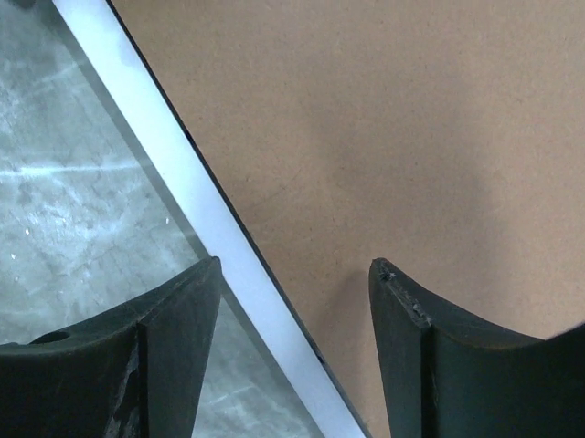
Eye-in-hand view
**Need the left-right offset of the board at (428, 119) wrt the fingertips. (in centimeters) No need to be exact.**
right 5 centimetres

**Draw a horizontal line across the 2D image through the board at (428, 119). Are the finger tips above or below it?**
below

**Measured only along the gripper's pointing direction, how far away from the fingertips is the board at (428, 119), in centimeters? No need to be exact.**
5 centimetres

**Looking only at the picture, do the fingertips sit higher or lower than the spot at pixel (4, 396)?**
higher

